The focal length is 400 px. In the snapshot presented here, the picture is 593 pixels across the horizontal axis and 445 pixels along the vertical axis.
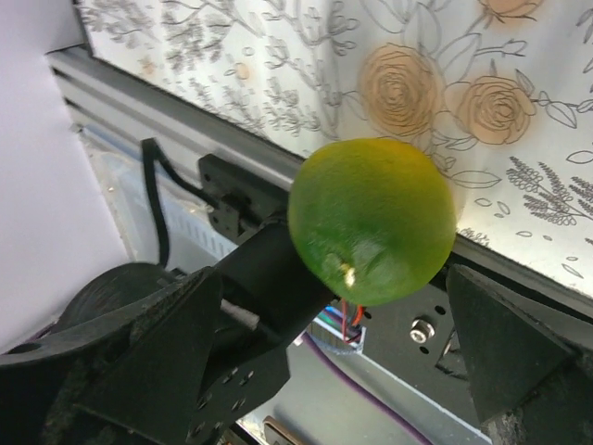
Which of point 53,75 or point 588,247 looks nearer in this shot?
point 588,247

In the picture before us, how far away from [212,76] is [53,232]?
0.330 metres

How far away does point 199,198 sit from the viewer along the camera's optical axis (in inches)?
12.07

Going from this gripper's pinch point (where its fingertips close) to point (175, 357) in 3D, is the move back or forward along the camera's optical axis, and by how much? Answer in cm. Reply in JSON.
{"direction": "back", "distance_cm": 3.7}

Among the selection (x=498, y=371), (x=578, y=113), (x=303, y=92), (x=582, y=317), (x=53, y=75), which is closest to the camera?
(x=498, y=371)

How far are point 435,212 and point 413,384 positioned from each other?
16.6cm

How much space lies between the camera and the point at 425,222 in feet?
0.487

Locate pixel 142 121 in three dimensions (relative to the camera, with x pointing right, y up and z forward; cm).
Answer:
(-12.1, 8.0, 33.1)

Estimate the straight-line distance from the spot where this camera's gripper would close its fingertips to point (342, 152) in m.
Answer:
0.050

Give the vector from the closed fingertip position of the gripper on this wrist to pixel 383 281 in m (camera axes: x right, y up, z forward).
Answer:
(0.020, -0.003, 0.008)

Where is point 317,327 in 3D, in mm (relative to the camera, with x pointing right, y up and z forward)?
(17, -84, 318)

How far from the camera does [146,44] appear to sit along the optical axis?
0.886 ft

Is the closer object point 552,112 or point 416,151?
point 552,112

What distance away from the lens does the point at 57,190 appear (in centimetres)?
45.4

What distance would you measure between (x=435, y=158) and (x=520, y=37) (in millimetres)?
58

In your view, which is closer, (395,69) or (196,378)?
(196,378)

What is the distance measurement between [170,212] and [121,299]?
215mm

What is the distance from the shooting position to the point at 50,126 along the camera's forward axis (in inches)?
16.44

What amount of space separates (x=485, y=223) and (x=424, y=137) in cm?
4.7

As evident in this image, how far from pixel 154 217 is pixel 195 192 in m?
0.057

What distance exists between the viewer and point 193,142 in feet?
0.973

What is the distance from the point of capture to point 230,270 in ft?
0.690

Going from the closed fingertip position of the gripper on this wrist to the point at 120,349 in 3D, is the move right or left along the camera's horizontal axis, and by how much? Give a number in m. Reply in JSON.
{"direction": "left", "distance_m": 0.050}

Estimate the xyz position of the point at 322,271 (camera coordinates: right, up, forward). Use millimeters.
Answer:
(12, -21, 172)

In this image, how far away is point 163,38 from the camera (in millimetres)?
255

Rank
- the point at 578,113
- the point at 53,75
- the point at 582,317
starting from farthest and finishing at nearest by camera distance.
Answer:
the point at 53,75 → the point at 582,317 → the point at 578,113

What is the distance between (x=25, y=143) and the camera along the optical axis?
40.7 cm
